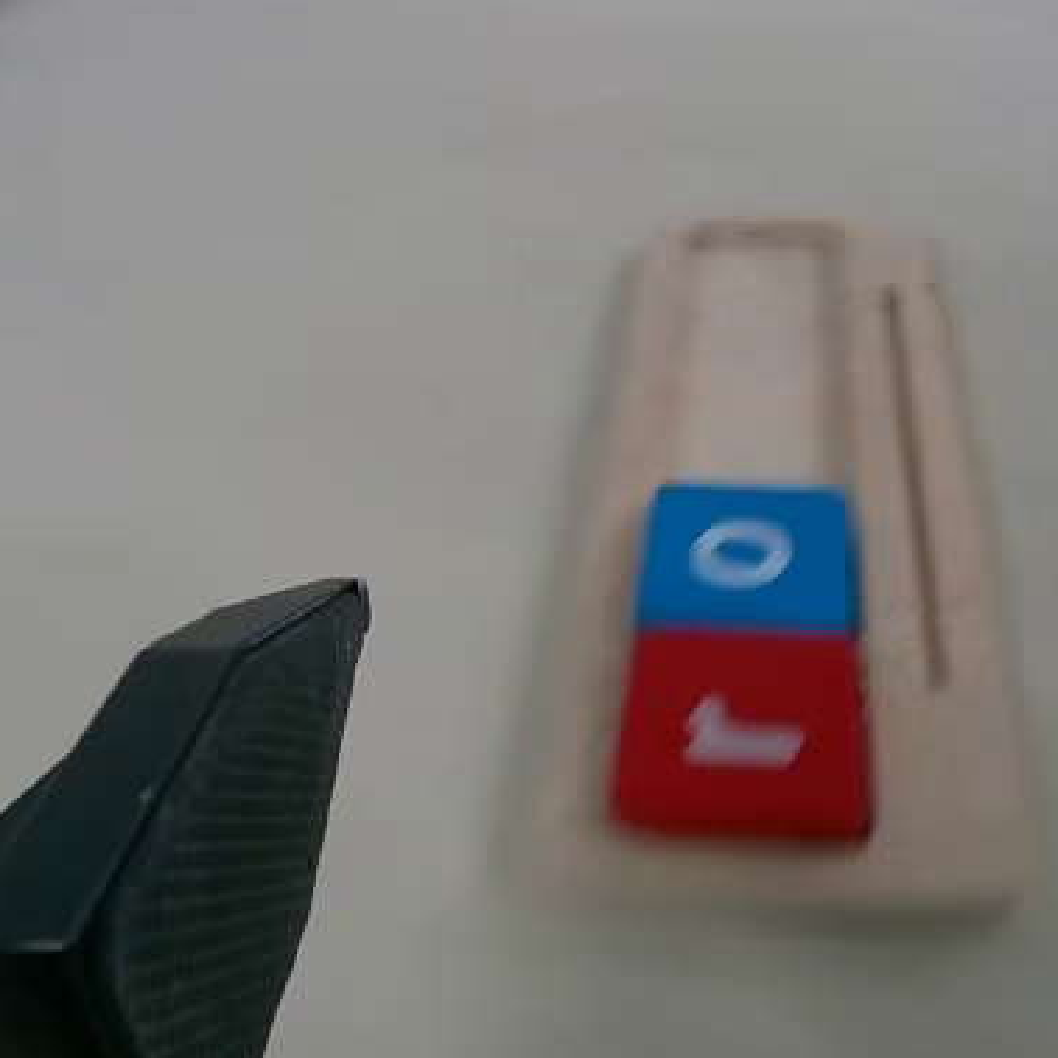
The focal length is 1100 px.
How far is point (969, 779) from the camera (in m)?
0.153
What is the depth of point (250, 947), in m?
0.073
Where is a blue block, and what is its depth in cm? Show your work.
Location: (737, 558)
Opposite edges: (646, 555), (853, 560)
Apparent span = √((853 - 646)² + (560 - 555)²) = 207 px
Real span ≈ 3.3 cm
Distance from the camera = focal length · real span / apparent span = 1100 · 3.3 / 207 = 17.5 cm
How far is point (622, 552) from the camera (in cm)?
19.4
